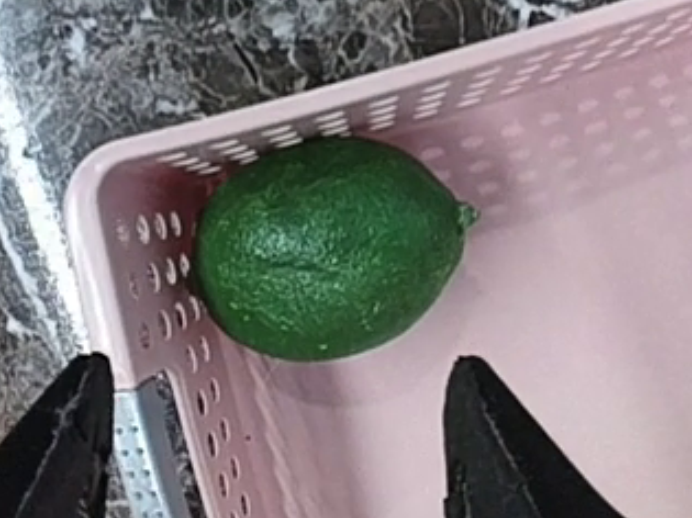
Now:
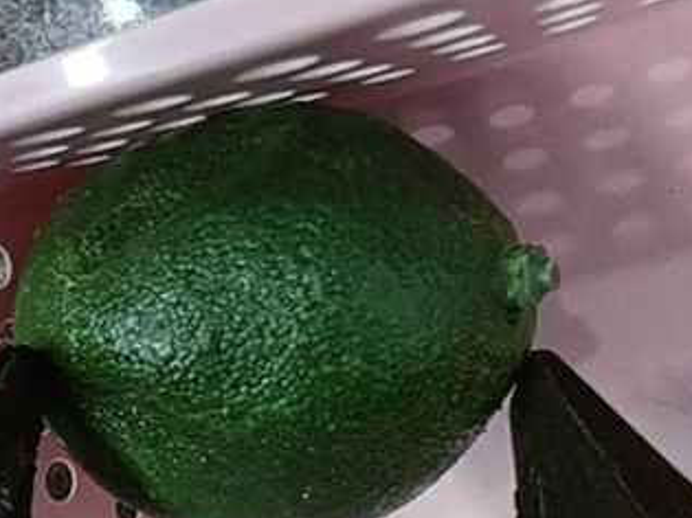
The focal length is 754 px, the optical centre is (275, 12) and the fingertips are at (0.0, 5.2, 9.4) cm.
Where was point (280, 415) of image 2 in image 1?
[374, 265]
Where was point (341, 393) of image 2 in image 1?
[399, 255]
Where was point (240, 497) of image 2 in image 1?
[343, 311]
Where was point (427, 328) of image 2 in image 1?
[431, 230]
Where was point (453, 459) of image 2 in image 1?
[433, 299]
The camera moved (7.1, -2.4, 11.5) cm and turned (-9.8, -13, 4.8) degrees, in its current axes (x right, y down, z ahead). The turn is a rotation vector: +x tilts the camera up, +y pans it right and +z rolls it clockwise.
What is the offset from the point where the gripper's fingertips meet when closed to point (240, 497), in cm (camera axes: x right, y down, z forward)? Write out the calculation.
In image 1: (343, 311)
Lens distortion: too large to triangulate
Depth ≈ 7.8 cm
Right of the camera ≈ -0.4 cm
Down from the camera ≈ 5.9 cm
From the fingertips = (right, down, depth) − fingertips = (-0.4, 5.9, 7.8) − (0.0, 5.2, 9.4) = (-0.4, 0.7, -1.6) cm
Between the fingers? yes
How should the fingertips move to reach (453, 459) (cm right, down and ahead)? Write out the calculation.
In image 1: (433, 299)
Lens distortion: too large to triangulate
Depth ≈ 8.6 cm
Right of the camera ≈ 2.4 cm
Down from the camera ≈ 5.9 cm
From the fingertips = (right, down, depth) − fingertips = (2.4, 5.9, 8.6) − (0.0, 5.2, 9.4) = (2.4, 0.7, -0.8) cm
Between the fingers? maybe
